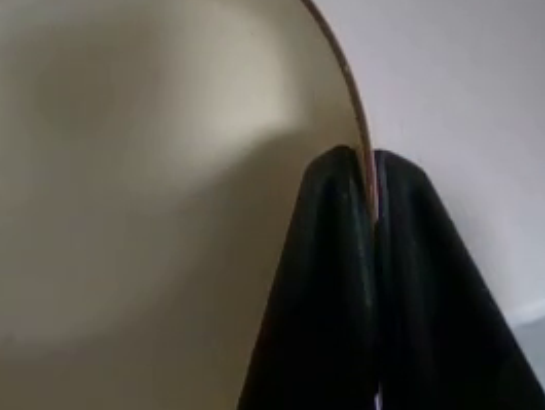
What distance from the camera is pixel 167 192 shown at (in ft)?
0.494

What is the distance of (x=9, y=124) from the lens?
6.22 inches

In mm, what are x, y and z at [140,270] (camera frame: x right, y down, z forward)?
(-29, 14, 151)

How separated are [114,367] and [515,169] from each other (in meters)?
0.093

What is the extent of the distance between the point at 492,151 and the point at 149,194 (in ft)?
0.244

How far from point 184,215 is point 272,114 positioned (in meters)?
0.030

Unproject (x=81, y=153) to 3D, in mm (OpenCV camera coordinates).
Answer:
(-43, -12, 156)

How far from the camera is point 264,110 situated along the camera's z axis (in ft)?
0.459

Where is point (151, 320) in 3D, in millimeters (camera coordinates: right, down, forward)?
(-26, 25, 149)

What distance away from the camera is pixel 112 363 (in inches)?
5.87

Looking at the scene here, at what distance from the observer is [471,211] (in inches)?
4.98

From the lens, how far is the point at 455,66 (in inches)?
5.17

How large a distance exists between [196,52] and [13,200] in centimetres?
5.5

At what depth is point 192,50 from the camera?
0.477 ft

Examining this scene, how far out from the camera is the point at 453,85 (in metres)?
0.131

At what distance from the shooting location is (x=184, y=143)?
0.489 feet

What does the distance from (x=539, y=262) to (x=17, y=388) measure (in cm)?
11.3

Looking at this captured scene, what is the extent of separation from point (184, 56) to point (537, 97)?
74 millimetres
